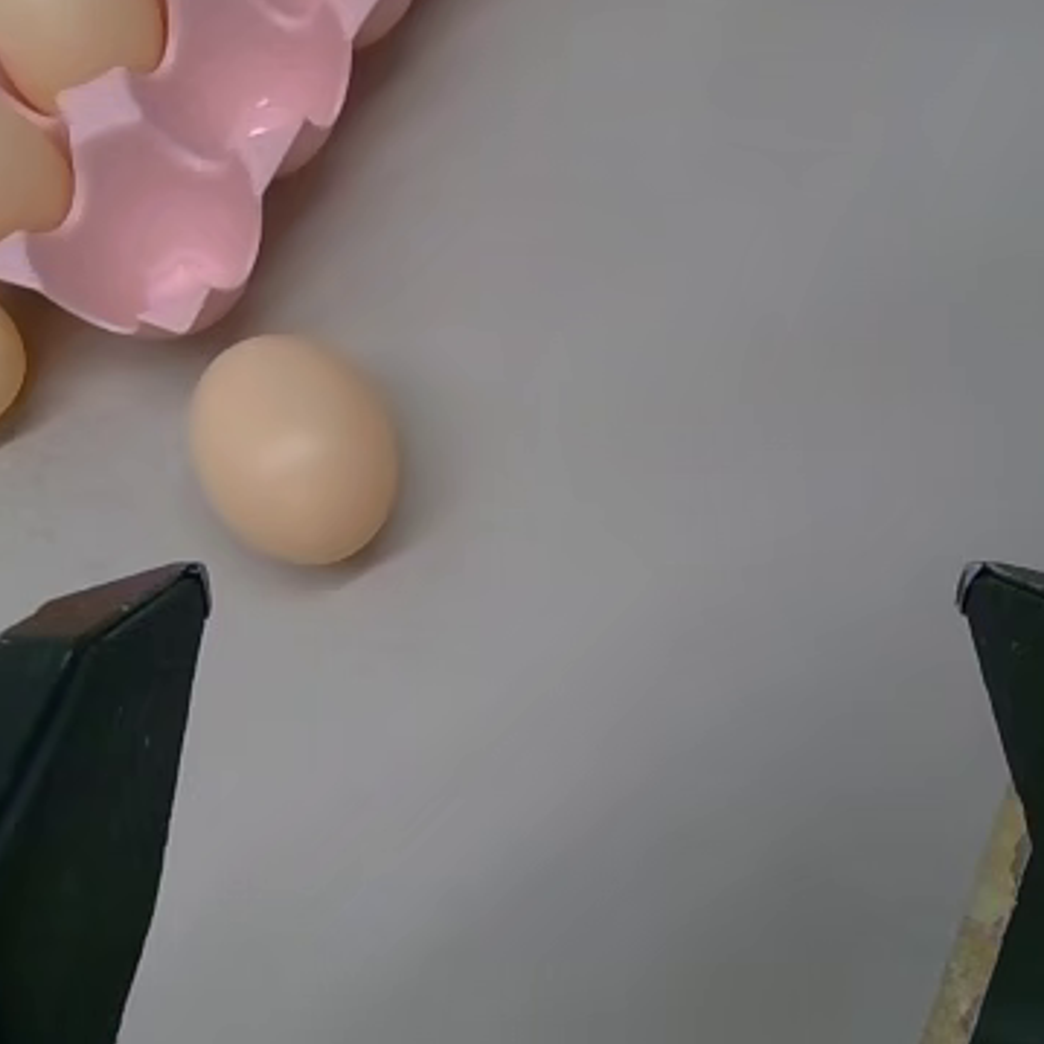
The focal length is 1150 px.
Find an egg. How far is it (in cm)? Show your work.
Location: (295, 455)
Opposite edges: (293, 338), (293, 562)
Span in pixels = 562 − 338 = 224 px
Real span ≈ 4.3 cm
Distance from the camera = focal length × real span ÷ span in pixels = 1150 × 4.3 ÷ 224 = 22.1 cm
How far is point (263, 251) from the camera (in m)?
0.269
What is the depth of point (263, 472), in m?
0.207
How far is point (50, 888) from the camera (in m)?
0.067
